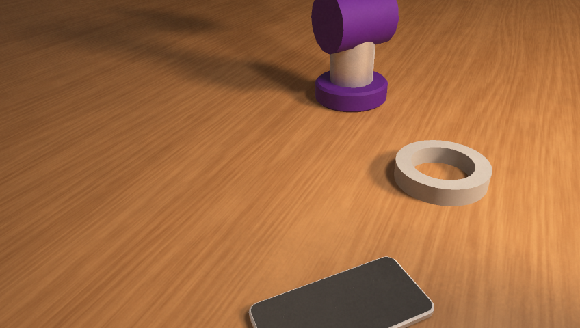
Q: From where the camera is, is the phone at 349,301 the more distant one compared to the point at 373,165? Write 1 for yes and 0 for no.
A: 0
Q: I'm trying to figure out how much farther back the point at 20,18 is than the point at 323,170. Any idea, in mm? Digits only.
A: 840
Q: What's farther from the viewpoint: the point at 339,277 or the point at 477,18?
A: point at 477,18
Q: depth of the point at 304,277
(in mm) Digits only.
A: 405
